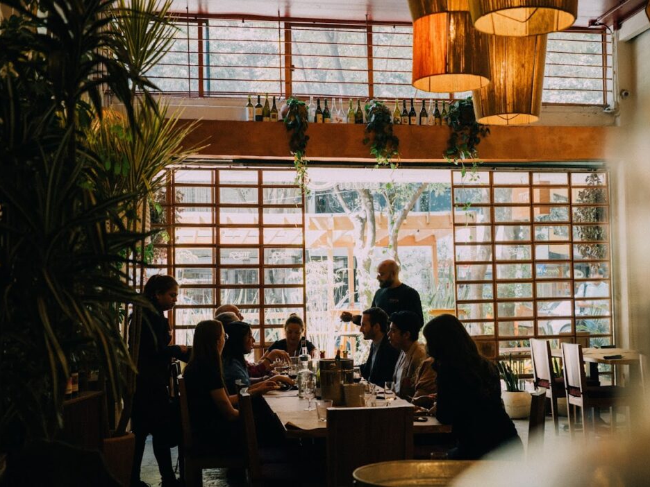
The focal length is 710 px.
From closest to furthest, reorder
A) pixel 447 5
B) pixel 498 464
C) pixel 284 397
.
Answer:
pixel 498 464, pixel 447 5, pixel 284 397

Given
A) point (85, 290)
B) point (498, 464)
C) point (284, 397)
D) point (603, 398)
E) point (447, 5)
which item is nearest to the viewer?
point (498, 464)

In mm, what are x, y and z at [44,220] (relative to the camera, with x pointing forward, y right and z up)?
(2252, -888, 74)

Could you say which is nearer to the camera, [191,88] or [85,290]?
[85,290]

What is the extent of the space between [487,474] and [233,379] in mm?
3893

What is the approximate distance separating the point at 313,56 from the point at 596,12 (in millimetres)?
3252

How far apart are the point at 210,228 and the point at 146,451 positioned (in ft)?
7.95

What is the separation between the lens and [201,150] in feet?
23.4

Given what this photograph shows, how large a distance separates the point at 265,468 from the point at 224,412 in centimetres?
59

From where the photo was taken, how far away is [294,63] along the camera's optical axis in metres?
8.30

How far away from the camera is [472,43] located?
1.67 m

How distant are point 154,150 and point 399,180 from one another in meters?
5.10

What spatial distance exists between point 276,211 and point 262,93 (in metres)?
1.35

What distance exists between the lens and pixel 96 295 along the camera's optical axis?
7.65ft

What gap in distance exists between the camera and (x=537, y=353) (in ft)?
22.9

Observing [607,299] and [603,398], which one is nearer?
[603,398]

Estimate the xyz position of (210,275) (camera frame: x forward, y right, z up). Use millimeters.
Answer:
(7648, -1228, -347)

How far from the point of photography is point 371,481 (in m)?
1.15

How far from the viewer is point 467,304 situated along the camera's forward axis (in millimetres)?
8136

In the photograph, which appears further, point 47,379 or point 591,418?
point 591,418

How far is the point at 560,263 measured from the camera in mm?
8386

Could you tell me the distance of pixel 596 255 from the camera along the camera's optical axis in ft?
27.3

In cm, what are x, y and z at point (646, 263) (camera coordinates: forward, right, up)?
(797, 358, -23)
